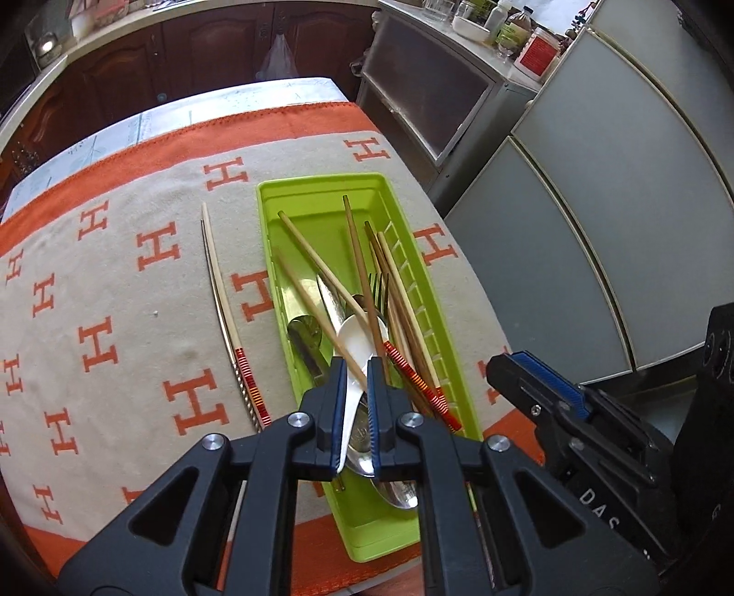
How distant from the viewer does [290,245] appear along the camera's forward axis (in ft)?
0.806

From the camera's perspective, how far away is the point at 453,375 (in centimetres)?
19.5

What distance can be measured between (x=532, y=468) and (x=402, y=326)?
0.182m

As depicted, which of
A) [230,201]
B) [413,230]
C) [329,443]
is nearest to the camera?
[329,443]

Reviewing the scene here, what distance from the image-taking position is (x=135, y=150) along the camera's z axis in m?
0.250

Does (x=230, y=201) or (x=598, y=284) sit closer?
(x=230, y=201)

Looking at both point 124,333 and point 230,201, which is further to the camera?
point 230,201

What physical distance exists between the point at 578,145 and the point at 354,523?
0.625m

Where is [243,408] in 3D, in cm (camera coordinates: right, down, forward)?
(-8.7, 9.1, 18.5)

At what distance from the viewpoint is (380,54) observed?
72.8 cm

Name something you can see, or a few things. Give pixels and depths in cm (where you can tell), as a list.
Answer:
- lime-green utensil tray (317,193): 24.3 cm
- H-patterned cloth (115,275)
- white spoon (353,349): 21.1 cm
- beige blanket (138,294): 19.5 cm

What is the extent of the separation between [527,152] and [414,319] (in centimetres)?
49.3

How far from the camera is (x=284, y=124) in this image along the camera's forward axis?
31.4 cm

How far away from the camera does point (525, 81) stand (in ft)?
1.432

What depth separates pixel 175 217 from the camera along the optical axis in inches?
9.11

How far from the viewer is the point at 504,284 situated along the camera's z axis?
62.8 cm

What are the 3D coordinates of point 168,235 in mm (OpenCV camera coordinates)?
(-184, -50, 223)

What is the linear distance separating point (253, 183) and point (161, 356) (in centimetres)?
19.2
